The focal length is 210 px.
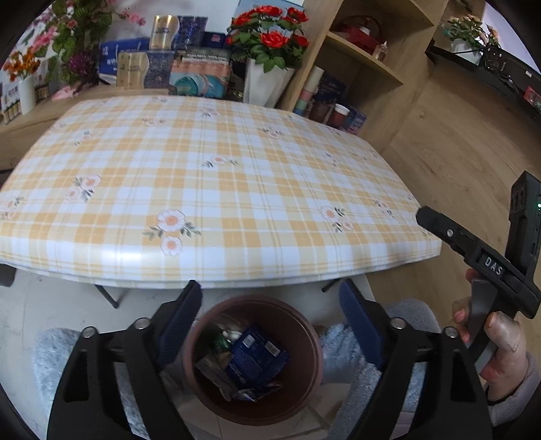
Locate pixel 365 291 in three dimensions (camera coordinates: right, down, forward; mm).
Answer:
(471, 327, 905)

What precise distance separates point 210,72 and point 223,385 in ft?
2.727

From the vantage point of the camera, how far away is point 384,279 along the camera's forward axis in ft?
2.777

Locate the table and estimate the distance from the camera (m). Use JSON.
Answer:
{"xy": [220, 176], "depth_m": 0.338}

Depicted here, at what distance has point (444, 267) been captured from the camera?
566mm

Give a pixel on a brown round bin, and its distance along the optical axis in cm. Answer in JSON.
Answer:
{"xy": [306, 342], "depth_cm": 37.7}

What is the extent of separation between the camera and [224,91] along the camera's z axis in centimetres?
58.2

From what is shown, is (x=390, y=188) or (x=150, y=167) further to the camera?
(x=390, y=188)

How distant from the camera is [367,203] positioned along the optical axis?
44.6cm

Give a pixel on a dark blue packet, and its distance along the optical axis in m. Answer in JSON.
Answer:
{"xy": [257, 355], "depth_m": 0.402}

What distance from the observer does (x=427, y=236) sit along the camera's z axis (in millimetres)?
476

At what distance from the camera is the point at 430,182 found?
25.25 inches

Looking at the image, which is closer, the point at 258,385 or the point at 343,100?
the point at 258,385

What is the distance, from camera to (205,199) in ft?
0.973

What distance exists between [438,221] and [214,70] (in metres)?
0.687

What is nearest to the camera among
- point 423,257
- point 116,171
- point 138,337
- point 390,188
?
point 138,337

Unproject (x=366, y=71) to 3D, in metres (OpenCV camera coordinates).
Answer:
(0.497, -0.780, 0.757)

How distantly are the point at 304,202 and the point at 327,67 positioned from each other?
90.1 cm

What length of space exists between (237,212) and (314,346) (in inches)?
11.75

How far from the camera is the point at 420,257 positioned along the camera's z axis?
44.3 centimetres

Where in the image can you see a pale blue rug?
(366, 389)

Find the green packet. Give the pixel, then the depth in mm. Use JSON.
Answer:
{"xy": [220, 344], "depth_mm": 473}
